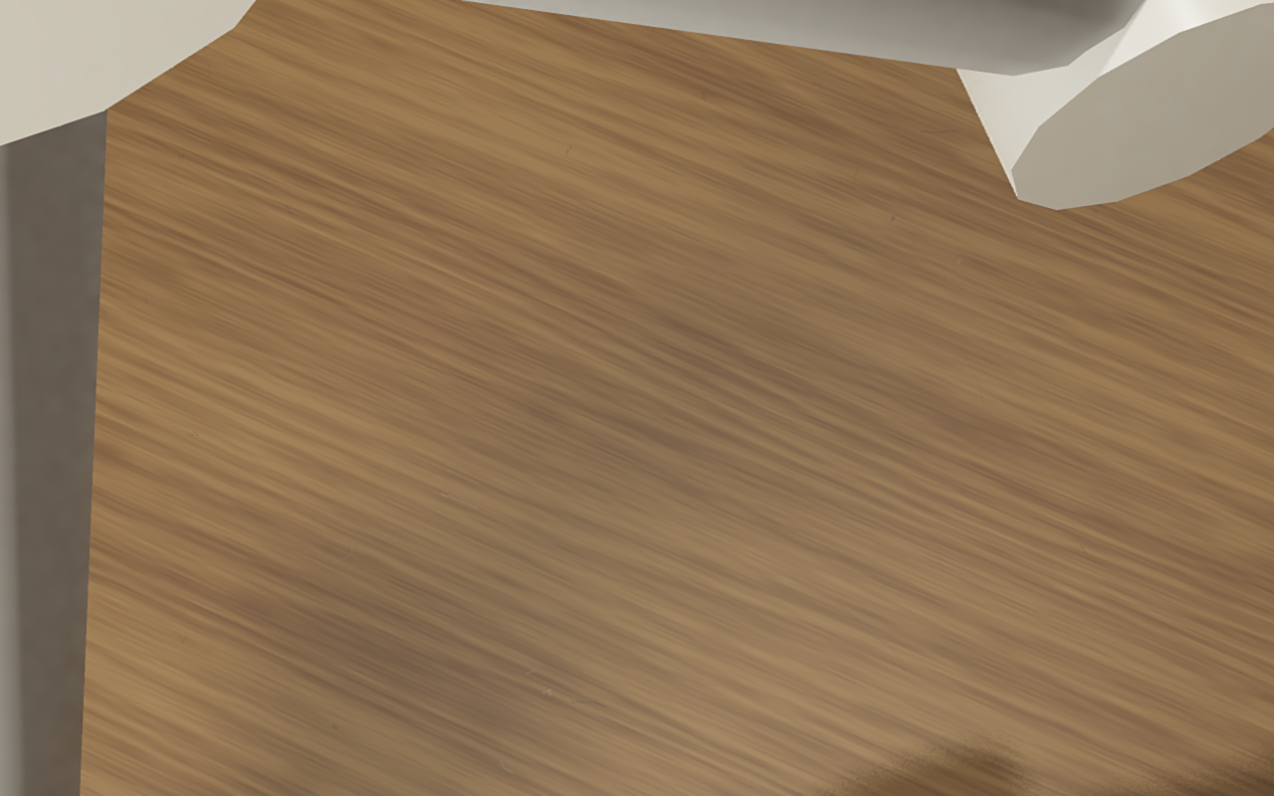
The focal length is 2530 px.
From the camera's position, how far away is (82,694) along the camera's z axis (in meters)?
0.369

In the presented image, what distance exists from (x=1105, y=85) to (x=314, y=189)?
1.469 feet

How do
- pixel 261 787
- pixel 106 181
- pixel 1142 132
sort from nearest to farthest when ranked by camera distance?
pixel 1142 132, pixel 261 787, pixel 106 181

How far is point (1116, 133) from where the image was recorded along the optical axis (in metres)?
0.364

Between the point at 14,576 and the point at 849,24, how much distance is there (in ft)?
0.371

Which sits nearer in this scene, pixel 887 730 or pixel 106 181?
pixel 887 730

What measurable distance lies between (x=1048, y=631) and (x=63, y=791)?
1.268 feet

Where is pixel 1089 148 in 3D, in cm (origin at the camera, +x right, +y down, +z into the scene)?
(6.5, -3.6, 36.6)

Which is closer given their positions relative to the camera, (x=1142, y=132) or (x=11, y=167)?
(x=11, y=167)

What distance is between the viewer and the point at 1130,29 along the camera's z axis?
1.125 ft

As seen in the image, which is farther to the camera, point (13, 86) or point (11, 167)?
point (11, 167)

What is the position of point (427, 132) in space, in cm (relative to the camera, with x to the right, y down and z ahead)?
(-6.4, -8.1, 77.0)

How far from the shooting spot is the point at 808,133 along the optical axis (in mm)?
769

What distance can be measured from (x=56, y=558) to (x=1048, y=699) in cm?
45.4

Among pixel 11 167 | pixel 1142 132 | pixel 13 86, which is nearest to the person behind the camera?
pixel 13 86

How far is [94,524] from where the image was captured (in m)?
0.726

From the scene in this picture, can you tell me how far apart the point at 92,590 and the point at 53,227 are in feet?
1.678

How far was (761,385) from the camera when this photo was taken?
0.739 m

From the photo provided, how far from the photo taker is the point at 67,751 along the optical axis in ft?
1.205

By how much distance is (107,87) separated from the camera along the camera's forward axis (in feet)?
0.593

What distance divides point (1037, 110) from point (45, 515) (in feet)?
0.495

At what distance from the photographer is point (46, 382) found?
0.249 meters

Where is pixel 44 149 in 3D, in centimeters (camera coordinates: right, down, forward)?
(-4.9, -2.1, 21.0)
